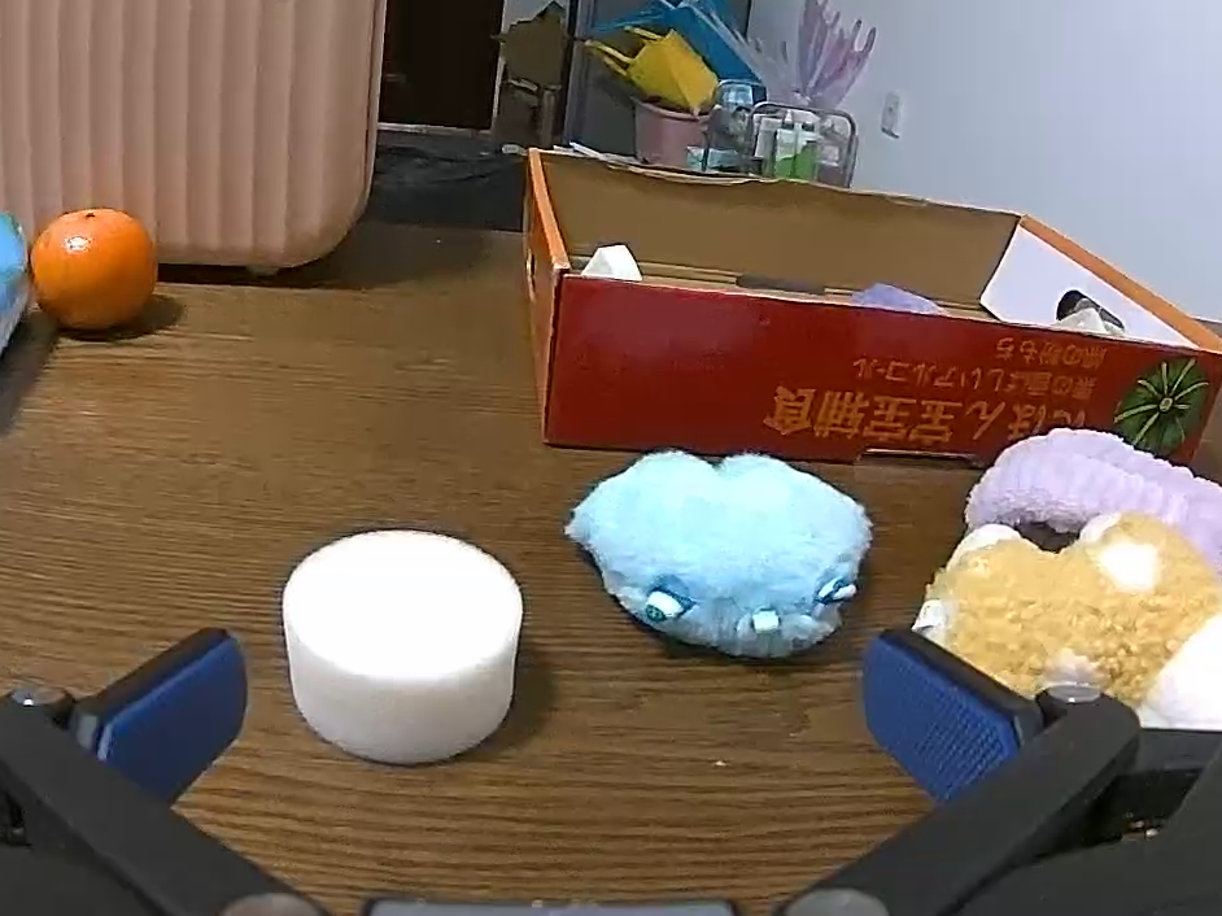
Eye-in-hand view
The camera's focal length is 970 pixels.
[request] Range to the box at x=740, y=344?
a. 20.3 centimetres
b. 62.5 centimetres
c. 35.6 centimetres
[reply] c. 35.6 centimetres
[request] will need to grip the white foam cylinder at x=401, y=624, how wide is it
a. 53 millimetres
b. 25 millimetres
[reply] a. 53 millimetres
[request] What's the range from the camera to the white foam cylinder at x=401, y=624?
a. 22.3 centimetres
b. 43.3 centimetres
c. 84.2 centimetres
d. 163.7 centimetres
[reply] a. 22.3 centimetres
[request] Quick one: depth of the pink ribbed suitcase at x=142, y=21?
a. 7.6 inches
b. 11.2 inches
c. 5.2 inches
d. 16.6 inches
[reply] d. 16.6 inches
